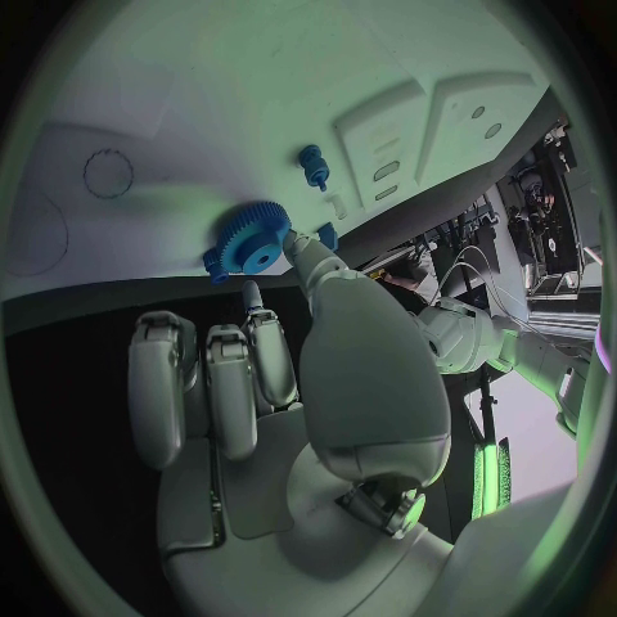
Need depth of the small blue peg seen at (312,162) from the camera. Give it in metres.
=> ~0.081m
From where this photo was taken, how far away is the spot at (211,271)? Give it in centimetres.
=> ~13.0cm
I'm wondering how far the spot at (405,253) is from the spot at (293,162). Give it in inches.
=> ~61.3in
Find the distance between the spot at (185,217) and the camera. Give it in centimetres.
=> ~8.5cm
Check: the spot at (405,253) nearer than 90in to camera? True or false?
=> True
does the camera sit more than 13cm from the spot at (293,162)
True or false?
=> False
